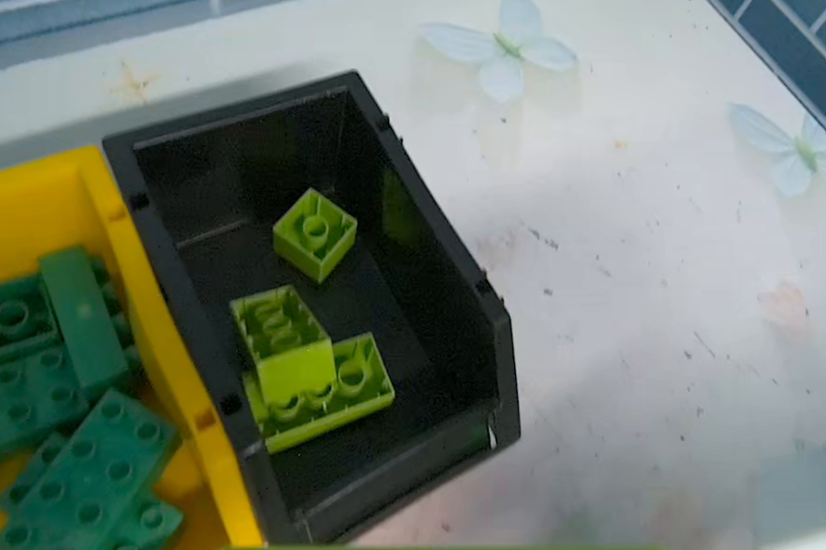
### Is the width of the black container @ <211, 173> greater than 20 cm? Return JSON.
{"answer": false}

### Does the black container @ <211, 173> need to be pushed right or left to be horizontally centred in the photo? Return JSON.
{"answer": "right"}

